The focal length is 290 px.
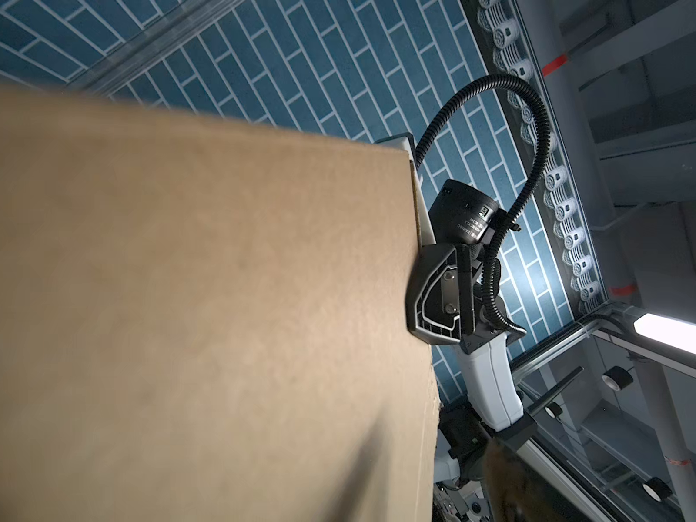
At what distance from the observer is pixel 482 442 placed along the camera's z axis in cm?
43.0

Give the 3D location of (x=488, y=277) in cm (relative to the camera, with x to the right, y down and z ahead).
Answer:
(14.6, 1.8, 30.9)

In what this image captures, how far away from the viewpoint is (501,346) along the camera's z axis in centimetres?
36.3

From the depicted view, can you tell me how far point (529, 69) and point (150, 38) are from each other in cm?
76.4

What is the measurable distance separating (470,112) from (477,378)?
0.55m

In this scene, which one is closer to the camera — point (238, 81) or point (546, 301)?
point (238, 81)

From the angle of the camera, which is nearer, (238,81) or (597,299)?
(238,81)

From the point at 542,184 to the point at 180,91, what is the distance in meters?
0.82

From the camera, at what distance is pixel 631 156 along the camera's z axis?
224.8cm

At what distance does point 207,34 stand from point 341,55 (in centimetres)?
25.9

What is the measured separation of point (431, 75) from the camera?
65.7 centimetres

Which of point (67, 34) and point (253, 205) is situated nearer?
point (253, 205)

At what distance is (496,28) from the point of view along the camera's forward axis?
2.171 ft

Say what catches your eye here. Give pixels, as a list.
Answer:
- box (181, 315)

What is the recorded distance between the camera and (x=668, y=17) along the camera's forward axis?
1866 mm

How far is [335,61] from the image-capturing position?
0.63 m

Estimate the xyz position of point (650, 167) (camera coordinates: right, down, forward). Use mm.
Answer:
(2099, -599, 2168)

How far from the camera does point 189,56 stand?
0.59 metres
